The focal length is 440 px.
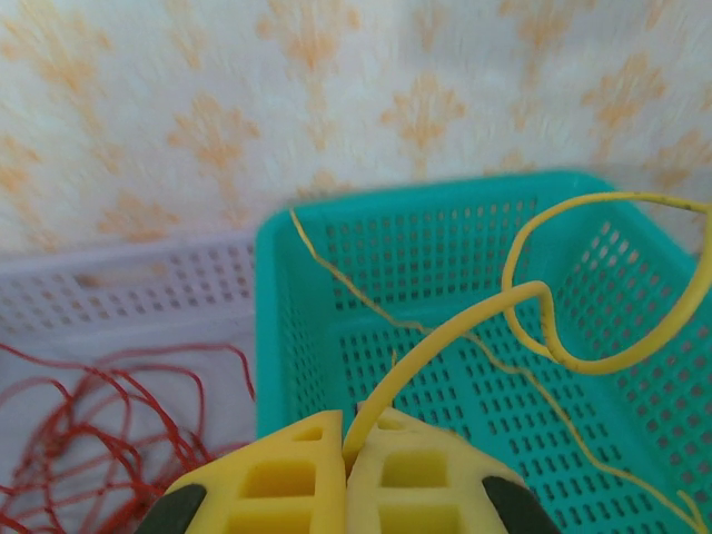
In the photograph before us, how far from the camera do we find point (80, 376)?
335 millimetres

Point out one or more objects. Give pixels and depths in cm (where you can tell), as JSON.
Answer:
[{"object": "thin yellow flexible cable", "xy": [525, 289]}, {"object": "teal perforated plastic basket", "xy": [292, 335], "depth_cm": 26.2}]

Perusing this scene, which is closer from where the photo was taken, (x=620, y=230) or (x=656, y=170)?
(x=620, y=230)

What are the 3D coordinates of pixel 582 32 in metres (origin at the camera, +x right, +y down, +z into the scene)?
(0.146, -0.148, 0.272)

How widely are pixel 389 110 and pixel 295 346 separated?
16.6cm

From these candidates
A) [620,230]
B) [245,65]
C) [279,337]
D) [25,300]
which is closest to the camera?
[279,337]

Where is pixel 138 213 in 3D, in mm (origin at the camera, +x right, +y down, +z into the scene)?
(-158, -41, 323)

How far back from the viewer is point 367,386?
32.3 cm

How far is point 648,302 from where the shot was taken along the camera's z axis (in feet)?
0.913

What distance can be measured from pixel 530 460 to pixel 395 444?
252 mm

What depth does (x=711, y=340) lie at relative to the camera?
24.0 centimetres

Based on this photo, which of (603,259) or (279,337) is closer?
(279,337)

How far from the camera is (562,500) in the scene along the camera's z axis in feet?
0.861

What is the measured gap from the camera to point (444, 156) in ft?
1.057

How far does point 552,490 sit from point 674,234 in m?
0.278

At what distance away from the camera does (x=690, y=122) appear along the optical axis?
1.071 feet

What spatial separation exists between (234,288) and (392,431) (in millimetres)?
304

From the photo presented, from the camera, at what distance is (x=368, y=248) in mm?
336
